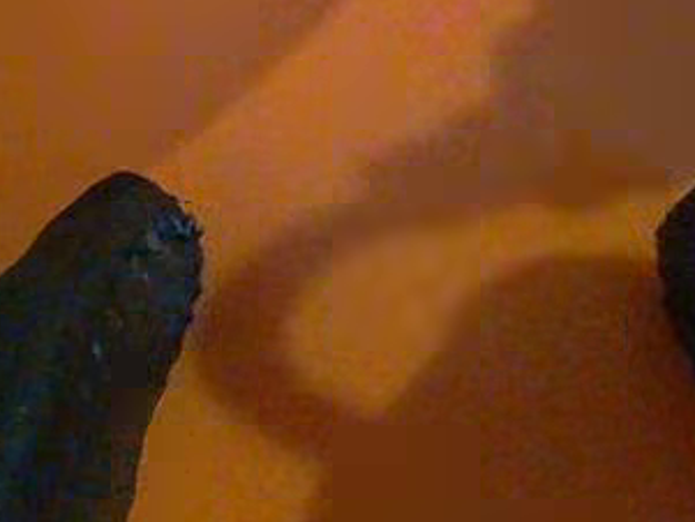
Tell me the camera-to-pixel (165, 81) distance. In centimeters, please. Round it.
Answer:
11 centimeters.
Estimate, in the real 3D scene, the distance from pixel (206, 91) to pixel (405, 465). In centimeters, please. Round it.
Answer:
5 centimeters.
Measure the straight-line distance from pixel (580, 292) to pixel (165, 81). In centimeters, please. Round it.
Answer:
6 centimeters.
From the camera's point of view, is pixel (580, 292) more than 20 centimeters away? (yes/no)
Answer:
No.
